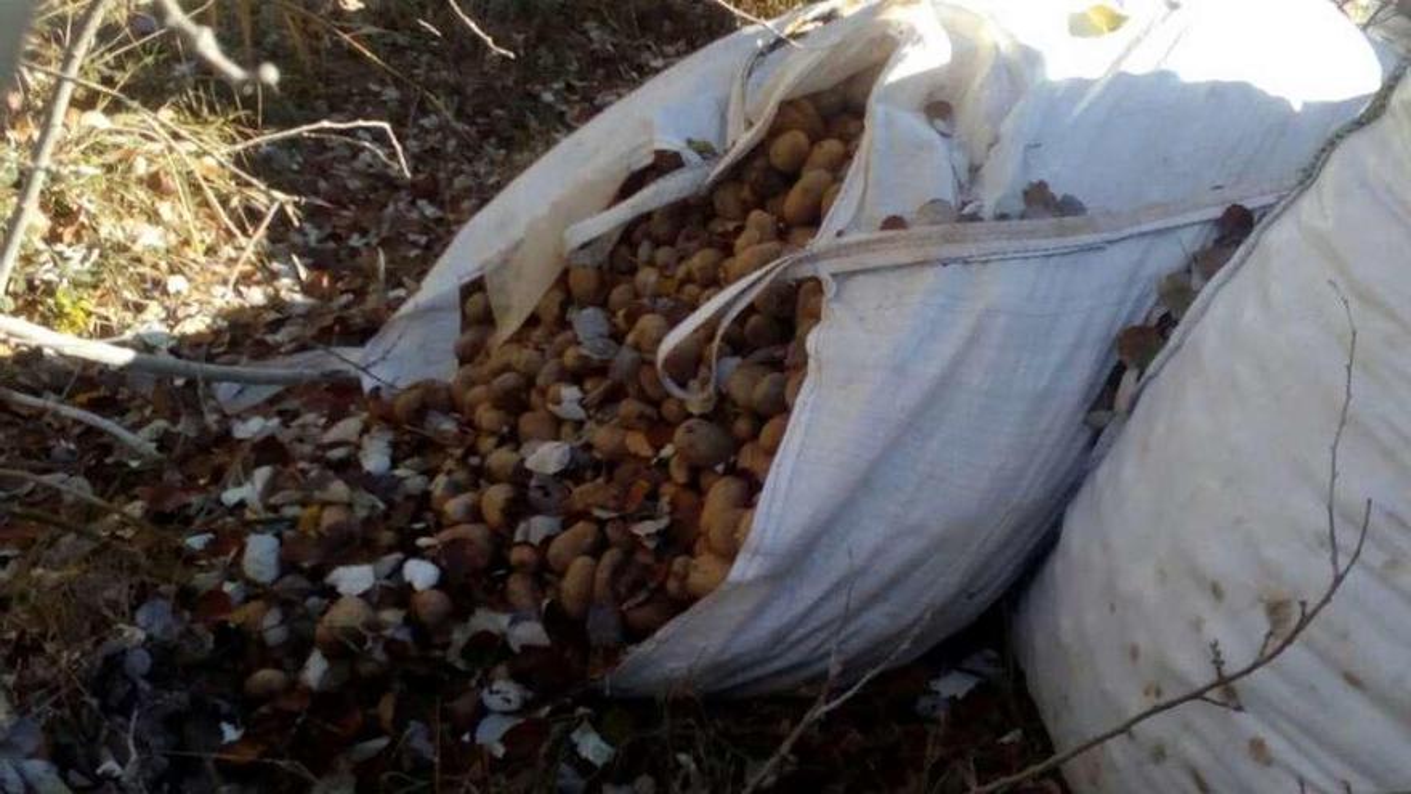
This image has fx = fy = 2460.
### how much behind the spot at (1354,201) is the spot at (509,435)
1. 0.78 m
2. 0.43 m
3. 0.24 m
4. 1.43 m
1

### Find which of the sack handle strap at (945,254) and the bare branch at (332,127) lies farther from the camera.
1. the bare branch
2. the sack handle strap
1

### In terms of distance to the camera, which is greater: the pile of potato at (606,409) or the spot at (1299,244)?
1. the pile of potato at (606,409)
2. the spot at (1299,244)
1

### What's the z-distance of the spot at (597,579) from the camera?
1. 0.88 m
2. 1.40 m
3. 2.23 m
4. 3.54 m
4

